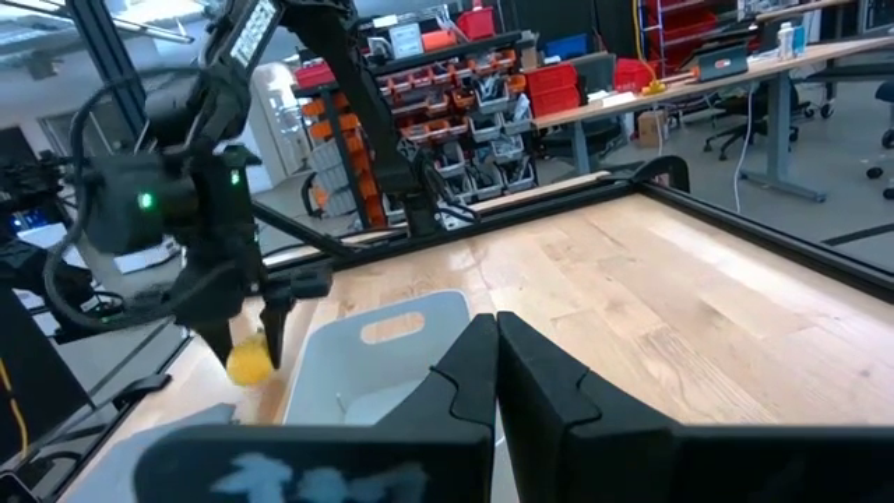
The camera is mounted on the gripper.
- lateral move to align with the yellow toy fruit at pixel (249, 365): left by 0.206 m
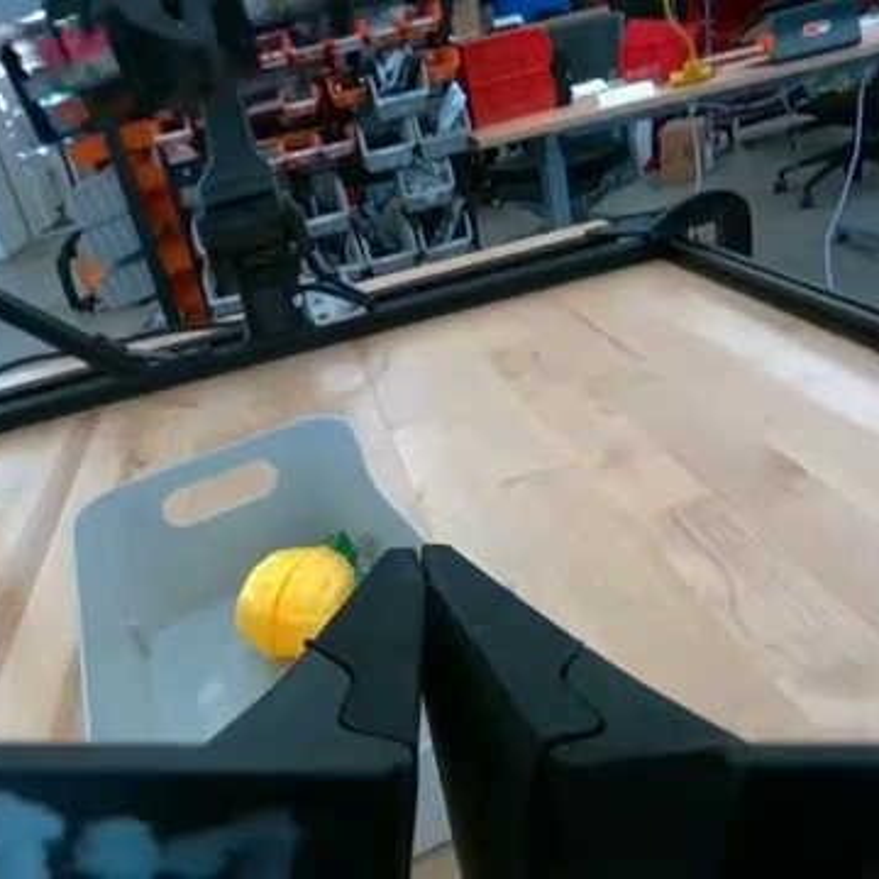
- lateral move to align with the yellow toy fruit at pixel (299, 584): left by 0.028 m
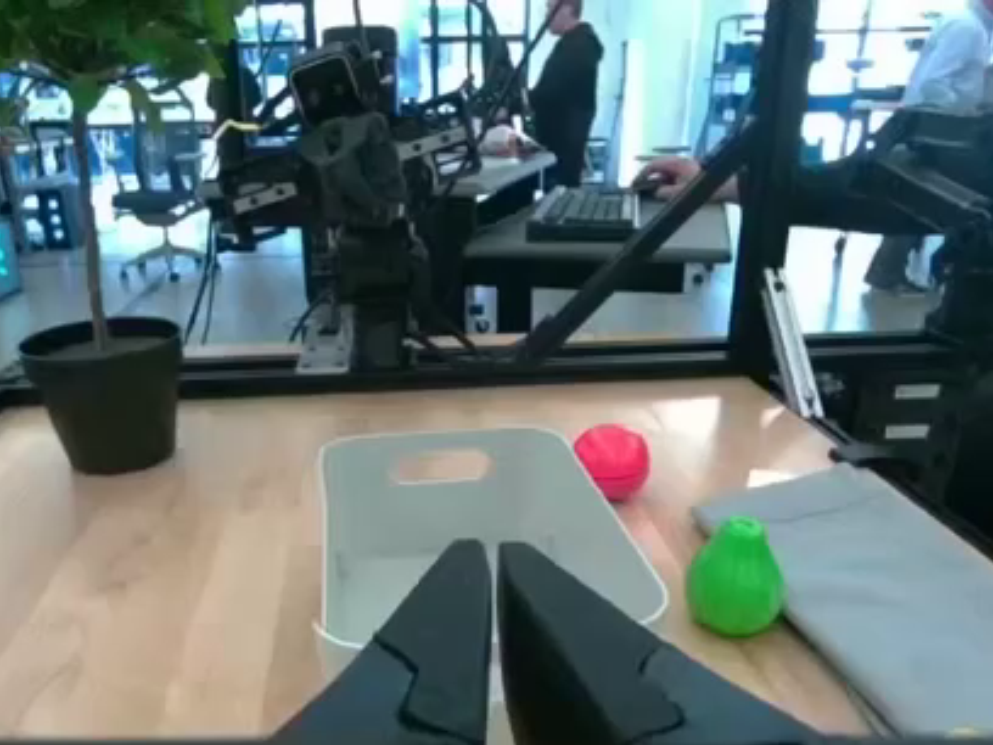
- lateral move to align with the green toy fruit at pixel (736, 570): right by 0.142 m
